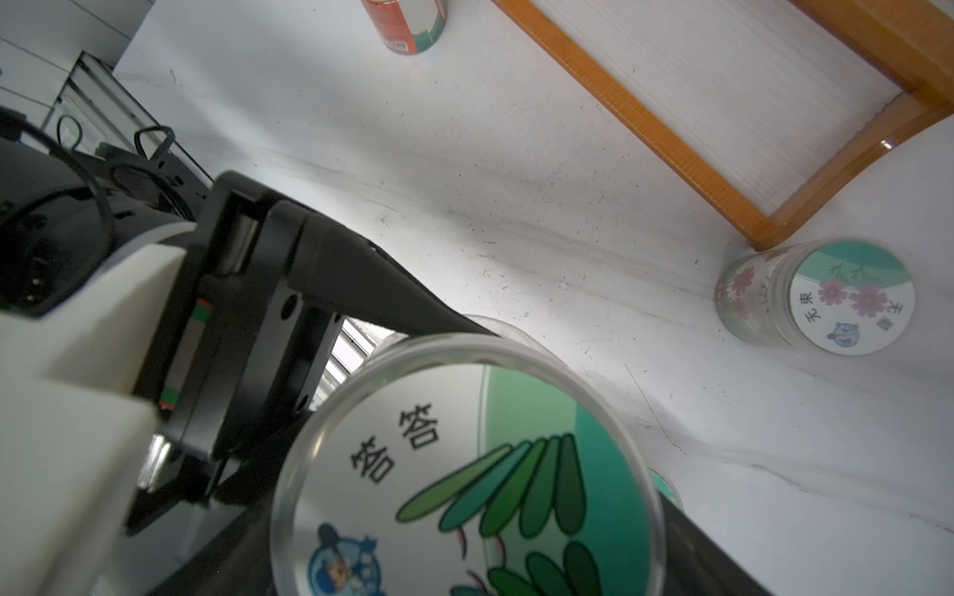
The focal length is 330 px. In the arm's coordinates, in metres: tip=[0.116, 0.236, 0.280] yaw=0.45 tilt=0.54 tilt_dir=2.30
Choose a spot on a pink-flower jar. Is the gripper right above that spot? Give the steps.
Pink-flower jar: pixel (826, 294)
Going straight down, the gripper lands at: (465, 488)
Gap right in the image ≈ 0.230 m
Gap up in the image ≈ 0.063 m
Image right, in the arm's axes = (cos(yaw), sin(yaw)) = (cos(0.45), sin(0.45)) = (0.900, 0.435)
Image up, in the arm's axes = (-sin(yaw), cos(yaw)) = (-0.435, 0.900)
Move = gap right · image right + gap up · image up = 0.230 · (0.900, 0.435) + 0.063 · (-0.435, 0.900) = (0.180, 0.157) m
Goal = tip + move = (0.116, 0.236) + (0.180, 0.157) = (0.296, 0.393) m
Distance to move = √(0.180² + 0.157²) = 0.239 m
Lined up (within 0.02 m)? 0.239 ≥ 0.02, so no
